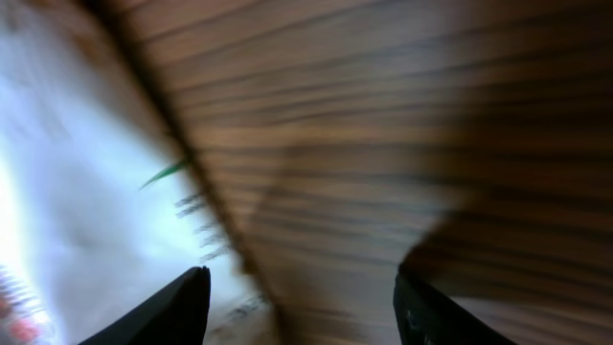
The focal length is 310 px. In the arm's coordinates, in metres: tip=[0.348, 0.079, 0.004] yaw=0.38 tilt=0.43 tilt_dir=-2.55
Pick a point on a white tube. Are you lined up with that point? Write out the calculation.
White tube: pixel (66, 192)
Where the gripper would land: (320, 254)
Error right in the picture ≈ -0.101 m
Error up in the picture ≈ 0.008 m
Picture right, in the arm's axes = (cos(yaw), sin(yaw)) = (cos(0.38), sin(0.38)) = (0.929, 0.371)
Picture up, in the arm's axes = (-sin(yaw), cos(yaw)) = (-0.371, 0.929)
Move = error right * picture right + error up * picture up = -0.101 * (0.929, 0.371) + 0.008 * (-0.371, 0.929) = (-0.097, -0.030) m
New position = tip + move = (0.348, 0.079) + (-0.097, -0.030) = (0.251, 0.049) m
Distance to move = sqrt((-0.097)^2 + (-0.030)^2) = 0.102 m
Lined up (within 0.02 m)? 0.102 >= 0.02, so no
